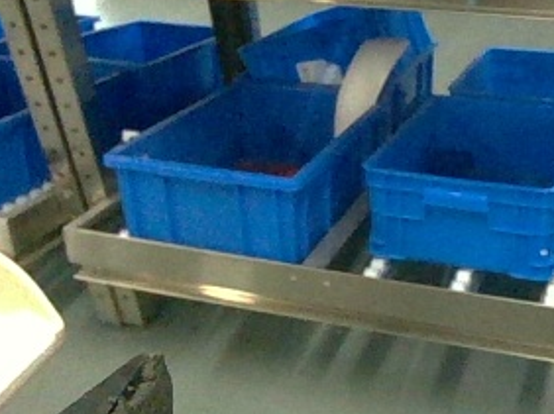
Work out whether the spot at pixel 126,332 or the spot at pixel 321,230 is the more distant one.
the spot at pixel 126,332
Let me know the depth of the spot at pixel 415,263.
roughly 4.5 feet
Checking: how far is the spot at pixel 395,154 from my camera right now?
roughly 4.5 feet
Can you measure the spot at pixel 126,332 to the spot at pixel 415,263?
roughly 2.5 feet
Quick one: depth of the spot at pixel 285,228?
roughly 4.2 feet
